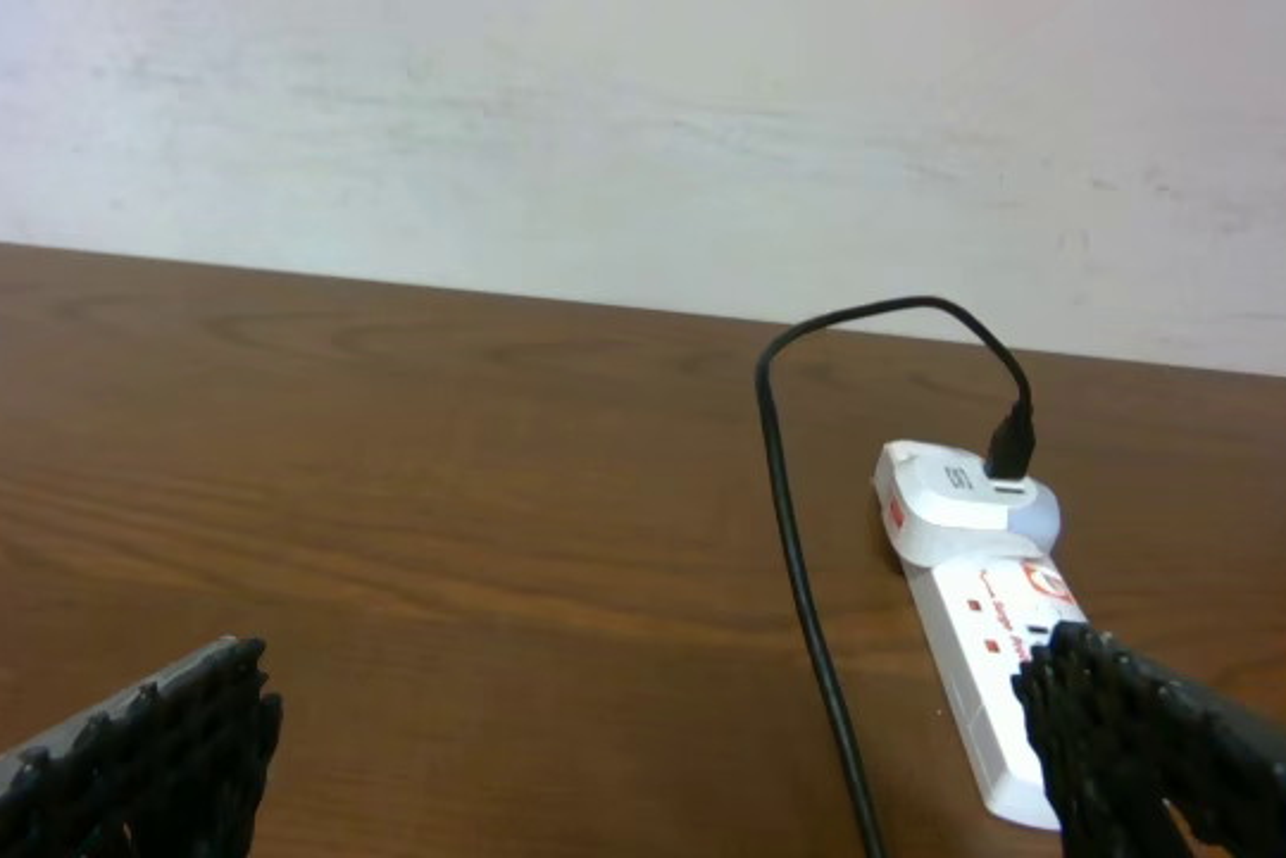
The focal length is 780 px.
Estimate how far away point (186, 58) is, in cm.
54.9
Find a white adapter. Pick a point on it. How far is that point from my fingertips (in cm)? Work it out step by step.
Where the fingertips would meet: pixel (627, 709), depth ~ 9.5 cm
White adapter: pixel (972, 525), depth ~ 32.5 cm
Forward = object depth - fingertip depth = 32.5 - 9.5 = 23.0 cm
Right of the fingertips ~ 14.6 cm
Down from the fingertips ~ 0.7 cm
Distance = sqrt(forward**2 + right**2 + down**2) = sqrt(23.0**2 + 14.6**2 + 0.7**2) = 27.3 cm
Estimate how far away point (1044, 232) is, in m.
0.566
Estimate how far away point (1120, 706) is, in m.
0.079
